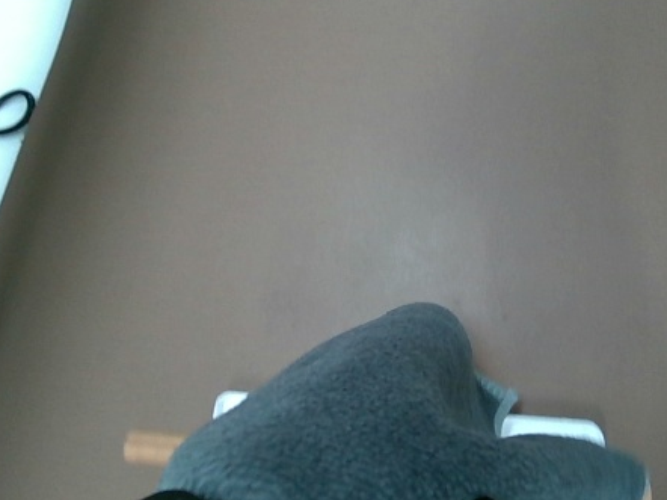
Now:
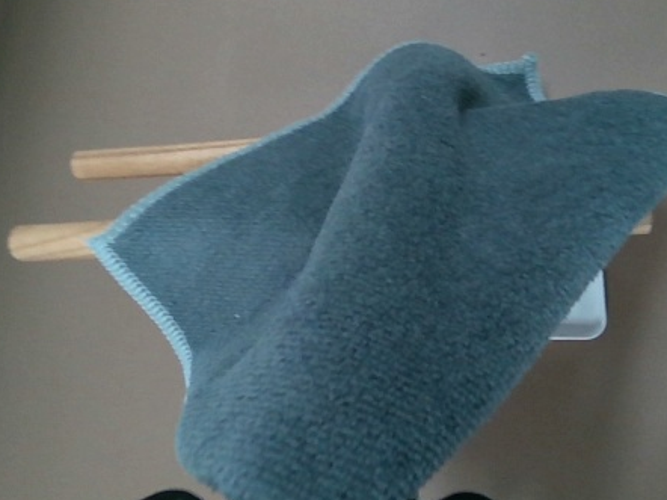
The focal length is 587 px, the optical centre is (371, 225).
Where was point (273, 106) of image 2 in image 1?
[303, 339]
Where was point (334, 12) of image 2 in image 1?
[367, 253]
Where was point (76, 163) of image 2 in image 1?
[128, 448]
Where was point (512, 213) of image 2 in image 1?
out of view
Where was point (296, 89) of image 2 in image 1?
[326, 326]
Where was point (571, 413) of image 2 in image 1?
out of view
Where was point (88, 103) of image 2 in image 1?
[115, 302]
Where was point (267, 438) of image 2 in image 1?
moved
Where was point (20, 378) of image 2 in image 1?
out of view
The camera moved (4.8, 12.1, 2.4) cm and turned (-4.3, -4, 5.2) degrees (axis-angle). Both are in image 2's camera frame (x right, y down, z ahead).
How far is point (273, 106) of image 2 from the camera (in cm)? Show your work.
Match in image 1: (303, 339)
Lens distortion: small
Without the rotation = (303, 339) rotated by (4.3, 4, -5.2) degrees = (353, 297)
Parallax in y = 297 − 106 = 191 px
Pixels from centre = 297 − 225 = 72 px
Depth = (focal length × move down − pixels from centre × move ahead) ÷ parallax = (587 × 12.1 − 72 × 2.4) ÷ 191 = (7102.7 − 172.8) ÷ 191 = 6929.9 ÷ 191 = 36.3 cm
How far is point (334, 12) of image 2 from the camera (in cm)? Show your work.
Match in image 1: (367, 253)
Lens distortion: small
Without the rotation = (367, 253) rotated by (4.3, 4, -5.2) degrees = (409, 207)
Parallax in y = 207 − 12 = 195 px
Pixels from centre = 207 − 225 = -18 px
Depth = (focal length × move down − pixels from centre × move ahead) ÷ parallax = (587 × 12.1 − (-18) × 2.4) ÷ 195 = (7102.7 − (-43.2)) ÷ 195 = 7145.9 ÷ 195 = 36.6 cm
